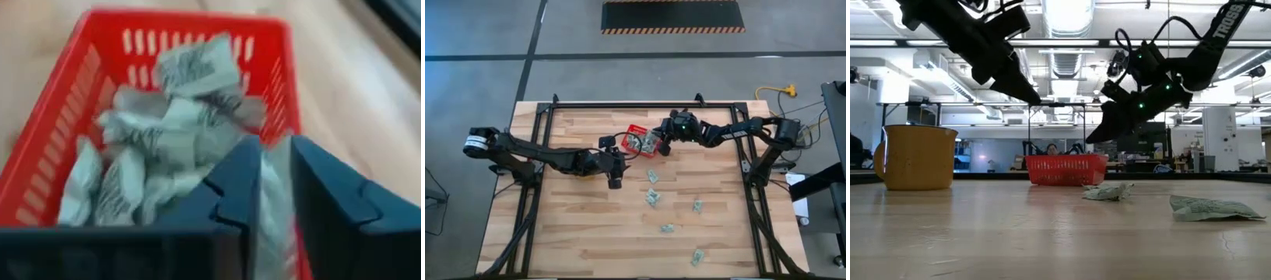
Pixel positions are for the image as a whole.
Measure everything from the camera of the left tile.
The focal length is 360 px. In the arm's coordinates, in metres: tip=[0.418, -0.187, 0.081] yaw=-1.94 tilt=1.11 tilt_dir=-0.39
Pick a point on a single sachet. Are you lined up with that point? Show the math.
Single sachet: pixel (274, 212)
Spot straight below the gripper: (272, 201)
Gap right in the picture ≈ 0.001 m
Gap up in the picture ≈ -0.004 m
Picture right, in the arm's axes = (cos(yaw), sin(yaw)) = (cos(-1.94), sin(-1.94)) = (-0.361, -0.933)
Picture up, in the arm's axes = (-sin(yaw), cos(yaw)) = (0.933, -0.361)
Move = gap right × picture right + gap up × picture up = 0.001 × (-0.361, -0.933) + (-0.004) × (0.933, -0.361) = (-0.004, 0.001) m
New position = tip + move = (0.418, -0.187) + (-0.004, 0.001) = (0.414, -0.186) m
Distance to move = √((-0.004)² + 0.001²) = 0.004 m
Lined up (within 0.02 m)? 0.004 < 0.02, so yes
